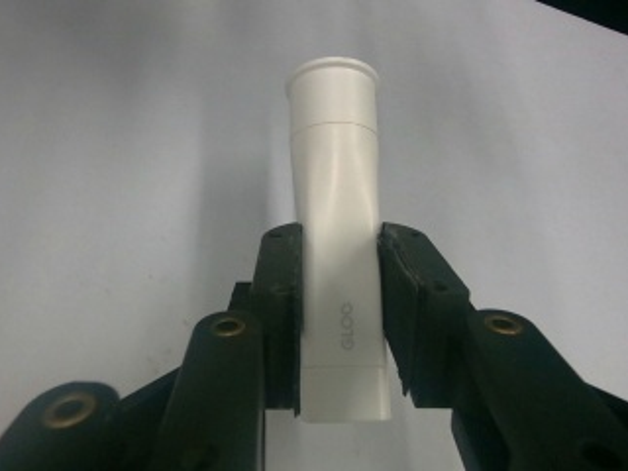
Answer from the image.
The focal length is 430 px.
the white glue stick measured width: 16 millimeters
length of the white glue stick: 87 millimeters
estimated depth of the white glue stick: 110 millimeters
